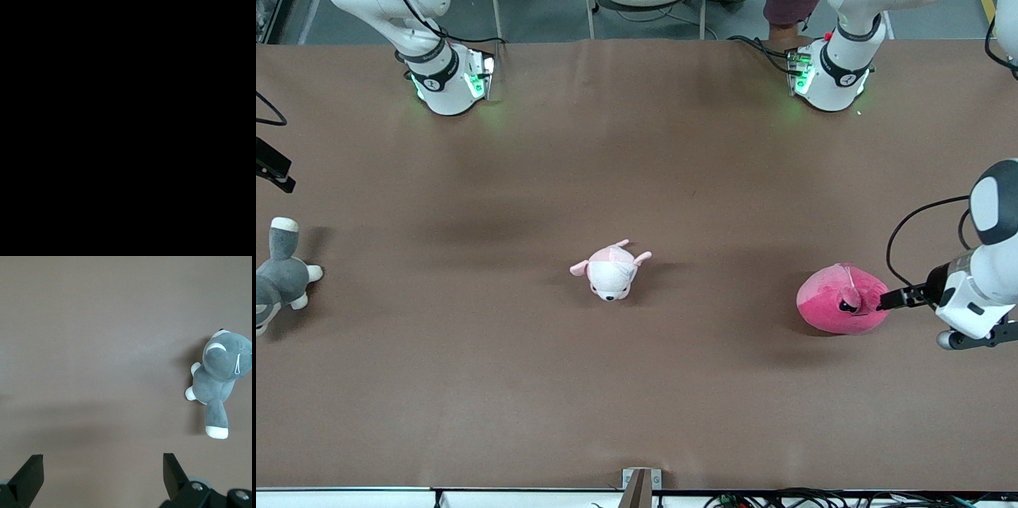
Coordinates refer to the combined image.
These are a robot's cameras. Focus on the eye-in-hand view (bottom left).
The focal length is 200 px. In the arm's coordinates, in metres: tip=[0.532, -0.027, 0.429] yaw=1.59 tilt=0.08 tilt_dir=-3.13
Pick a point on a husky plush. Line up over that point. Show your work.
Husky plush: pixel (220, 379)
Going straight down, the gripper lands at: (111, 397)
Gap right in the picture ≈ 0.266 m
Gap up in the picture ≈ 0.051 m
Picture right, in the arm's axes = (cos(yaw), sin(yaw)) = (cos(1.59), sin(1.59)) = (-0.019, 1.000)
Picture up, in the arm's axes = (-sin(yaw), cos(yaw)) = (-1.000, -0.019)
Move = gap right * picture right + gap up * picture up = 0.266 * (-0.019, 1.000) + 0.051 * (-1.000, -0.019) = (-0.056, 0.265) m
New position = tip + move = (0.532, -0.027) + (-0.056, 0.265) = (0.476, 0.238) m
Length of the move = sqrt((-0.056)^2 + 0.265^2) = 0.271 m
Lined up to begin with (within 0.02 m)? 0.271 >= 0.02, so no
